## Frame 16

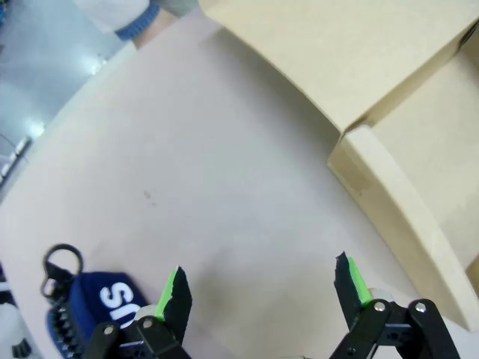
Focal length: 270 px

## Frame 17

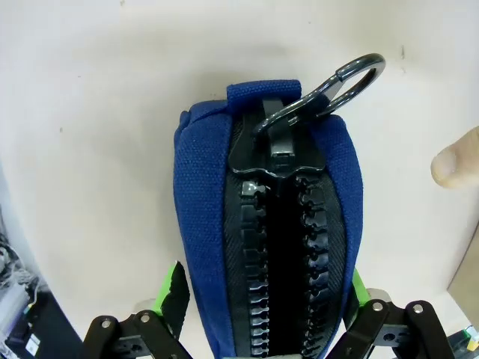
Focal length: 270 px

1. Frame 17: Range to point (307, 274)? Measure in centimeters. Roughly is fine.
9 centimetres
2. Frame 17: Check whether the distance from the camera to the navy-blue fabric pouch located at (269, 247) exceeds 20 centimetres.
no
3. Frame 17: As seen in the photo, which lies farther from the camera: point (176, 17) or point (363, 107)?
point (363, 107)
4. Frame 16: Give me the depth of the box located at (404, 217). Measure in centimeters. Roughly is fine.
15 centimetres
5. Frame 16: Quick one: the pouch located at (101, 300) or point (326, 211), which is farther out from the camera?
point (326, 211)
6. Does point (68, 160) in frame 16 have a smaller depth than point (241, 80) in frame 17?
no
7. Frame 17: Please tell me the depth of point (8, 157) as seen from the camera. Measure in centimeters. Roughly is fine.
17 centimetres
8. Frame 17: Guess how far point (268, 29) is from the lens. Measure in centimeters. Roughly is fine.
15 centimetres
